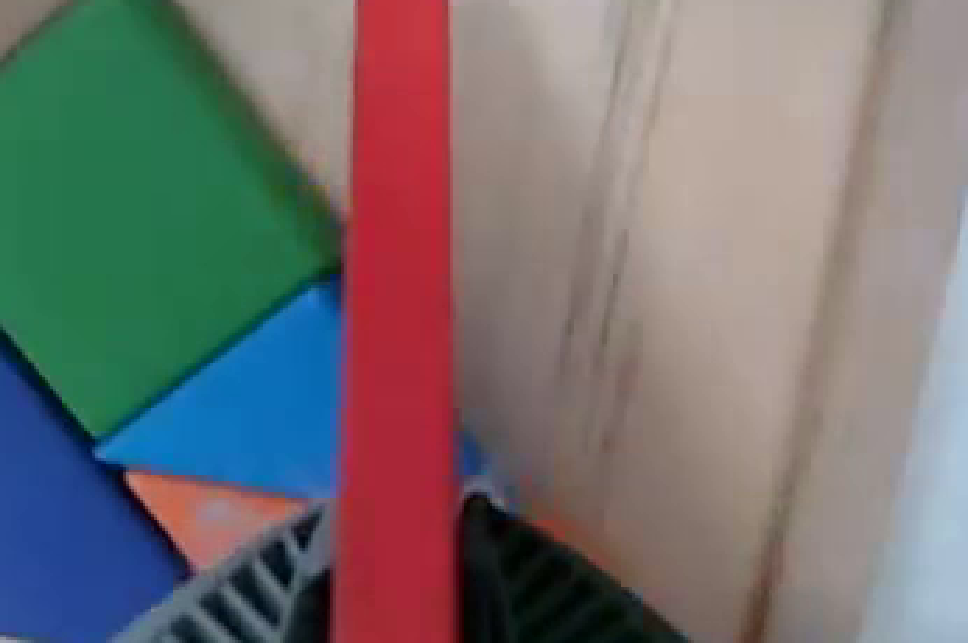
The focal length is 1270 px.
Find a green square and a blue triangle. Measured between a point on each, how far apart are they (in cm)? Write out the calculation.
Green square: at (102, 191), depth: about 13.2 cm
Blue triangle: at (20, 540), depth: about 14.7 cm
Difference in the image plane: about 4.1 cm
Depth difference = 14.7 - 13.2 = 1.5 cm
Distance = sqrt(difference in the image plane^2 + depth difference^2) = sqrt(4.1^2 + 1.5^2) = 4.4 cm
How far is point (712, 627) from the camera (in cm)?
14.8
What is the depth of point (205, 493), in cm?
14.0
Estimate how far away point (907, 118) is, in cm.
12.3
